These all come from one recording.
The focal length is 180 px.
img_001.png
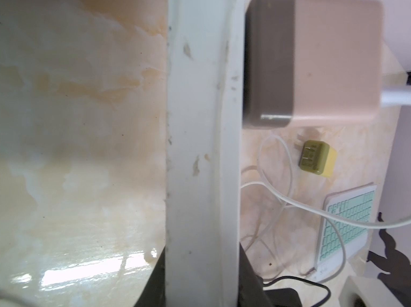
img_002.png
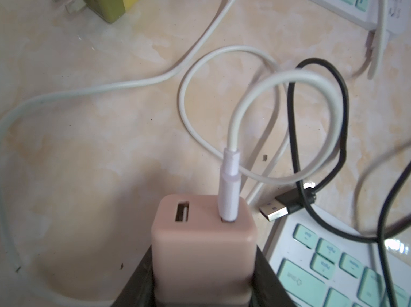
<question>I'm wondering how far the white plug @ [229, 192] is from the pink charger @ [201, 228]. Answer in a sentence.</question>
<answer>They're about 1.5 cm apart.</answer>
